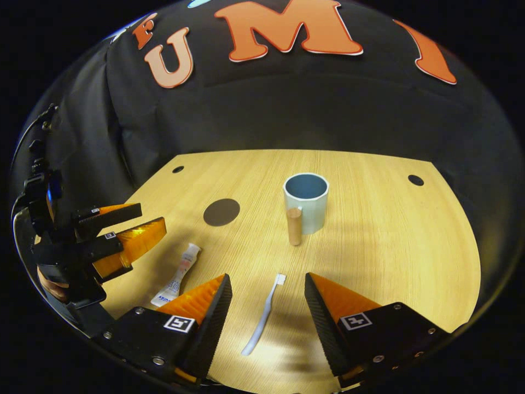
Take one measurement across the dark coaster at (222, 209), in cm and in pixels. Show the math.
True span: about 9.0 cm
Opposite edges: (204, 220), (238, 204)
Span in the image = sqrt((238 - 204)^2 + (220 - 204)^2) = 38 px
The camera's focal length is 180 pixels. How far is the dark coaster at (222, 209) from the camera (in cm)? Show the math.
Distance from the camera = focal length * true span / span in the image = 180 * 9.0 / 38 = 42.6 cm
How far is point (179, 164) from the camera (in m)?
0.698
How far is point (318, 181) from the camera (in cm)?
30.1
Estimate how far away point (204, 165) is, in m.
0.628
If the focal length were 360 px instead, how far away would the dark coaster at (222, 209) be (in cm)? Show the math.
Distance from the camera = focal length * true span / span in the image = 360 * 9.0 / 38 = 85.3 cm
